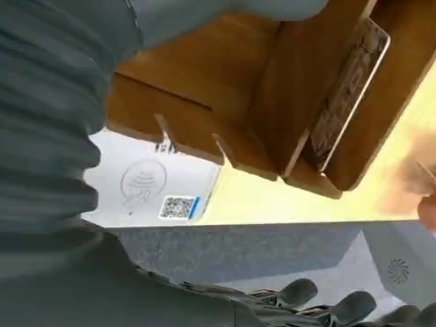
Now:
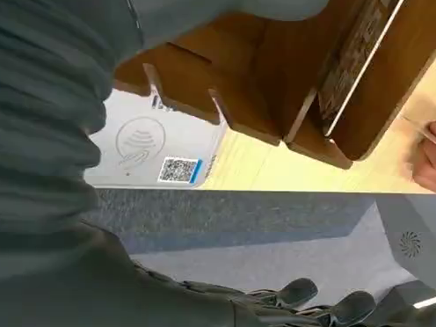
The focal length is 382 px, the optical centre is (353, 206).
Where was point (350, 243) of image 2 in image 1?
[339, 273]
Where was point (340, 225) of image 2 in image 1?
[328, 256]
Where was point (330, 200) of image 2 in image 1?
[318, 232]
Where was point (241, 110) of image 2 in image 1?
[241, 151]
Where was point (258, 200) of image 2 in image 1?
[246, 235]
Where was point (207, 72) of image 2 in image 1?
[209, 119]
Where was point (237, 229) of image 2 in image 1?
[225, 266]
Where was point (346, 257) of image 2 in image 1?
[336, 289]
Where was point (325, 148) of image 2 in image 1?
[317, 181]
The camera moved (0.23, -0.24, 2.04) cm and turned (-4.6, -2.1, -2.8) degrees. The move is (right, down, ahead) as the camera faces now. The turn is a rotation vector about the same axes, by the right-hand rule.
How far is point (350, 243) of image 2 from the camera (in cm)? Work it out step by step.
In image 1: (339, 273)
Lens distortion: small
Without the rotation = (339, 273) rotated by (4.6, 2.1, 2.8) degrees = (351, 241)
Parallax in y = 241 − 243 = -2 px, too small to triangulate
Depth by eye ≈ 222.7 cm
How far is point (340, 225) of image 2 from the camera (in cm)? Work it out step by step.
In image 1: (328, 256)
Lens distortion: small
Without the rotation = (328, 256) rotated by (4.6, 2.1, 2.8) degrees = (341, 224)
Parallax in x = 341 − 340 = 1 px, too small to triangulate
Depth by eye ≈ 201.2 cm
